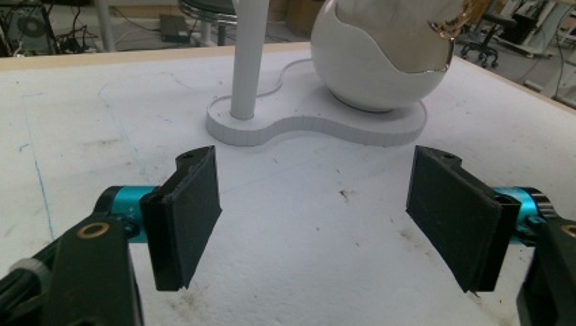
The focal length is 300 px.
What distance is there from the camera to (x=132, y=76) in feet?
0.95

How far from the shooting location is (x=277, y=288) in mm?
155

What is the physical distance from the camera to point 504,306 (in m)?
0.17

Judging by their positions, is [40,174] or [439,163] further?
[40,174]

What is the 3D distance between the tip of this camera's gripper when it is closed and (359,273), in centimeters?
8.7

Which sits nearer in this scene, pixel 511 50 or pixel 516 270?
pixel 516 270

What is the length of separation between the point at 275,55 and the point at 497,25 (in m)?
3.78

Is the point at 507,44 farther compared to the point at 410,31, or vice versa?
the point at 507,44

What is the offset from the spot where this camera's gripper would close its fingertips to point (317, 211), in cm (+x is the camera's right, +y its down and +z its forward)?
(1.0, 2.5, 8.9)

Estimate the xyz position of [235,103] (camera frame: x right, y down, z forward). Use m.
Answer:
(-0.043, -0.048, 0.239)

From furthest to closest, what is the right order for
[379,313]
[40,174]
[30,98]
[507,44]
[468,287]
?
[507,44] → [30,98] → [40,174] → [379,313] → [468,287]

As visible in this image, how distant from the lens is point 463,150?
1.013ft

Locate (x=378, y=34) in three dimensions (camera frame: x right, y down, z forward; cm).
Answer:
(7.4, -10.6, 24.2)

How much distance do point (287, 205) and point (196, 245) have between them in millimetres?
119

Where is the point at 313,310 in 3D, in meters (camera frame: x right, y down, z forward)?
(0.013, 0.075, 0.150)

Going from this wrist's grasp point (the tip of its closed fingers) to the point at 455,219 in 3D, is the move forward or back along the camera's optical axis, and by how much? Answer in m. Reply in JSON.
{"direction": "back", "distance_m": 0.030}

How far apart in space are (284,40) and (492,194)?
246.6 cm

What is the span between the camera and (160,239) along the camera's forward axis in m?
0.07

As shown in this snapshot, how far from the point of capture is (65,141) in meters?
0.20

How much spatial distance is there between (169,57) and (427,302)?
0.34 metres

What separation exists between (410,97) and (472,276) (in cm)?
22.1

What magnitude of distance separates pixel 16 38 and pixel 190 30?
1043 millimetres

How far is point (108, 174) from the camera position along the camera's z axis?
0.19 m

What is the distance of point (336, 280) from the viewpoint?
0.17m

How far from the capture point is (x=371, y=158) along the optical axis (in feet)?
0.86

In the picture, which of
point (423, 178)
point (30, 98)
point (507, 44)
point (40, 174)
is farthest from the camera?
point (507, 44)

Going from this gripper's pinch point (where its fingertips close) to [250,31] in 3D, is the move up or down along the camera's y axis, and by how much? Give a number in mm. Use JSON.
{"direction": "up", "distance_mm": 98}
